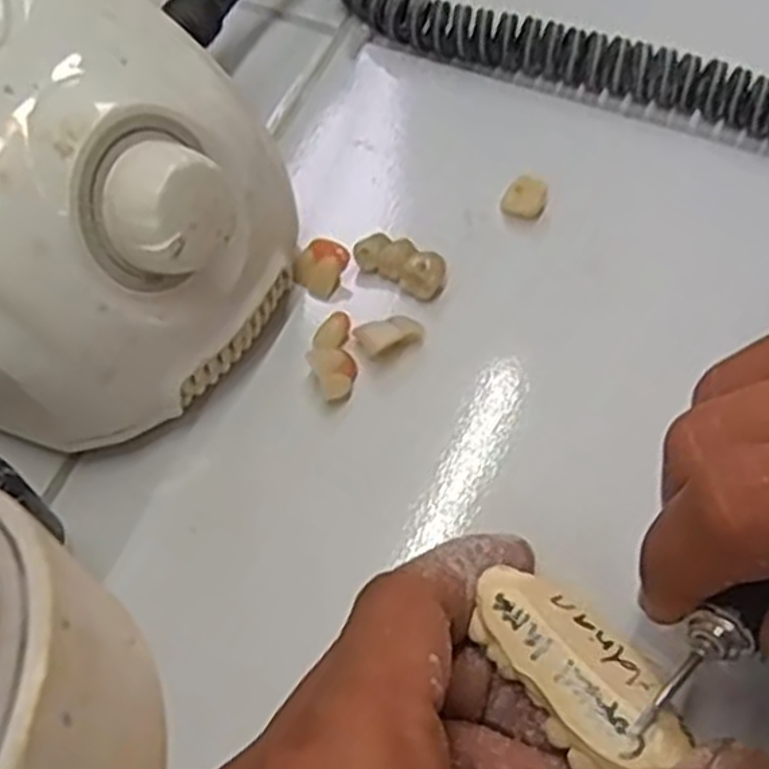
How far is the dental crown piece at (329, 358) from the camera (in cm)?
25.7
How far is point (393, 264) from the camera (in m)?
0.264
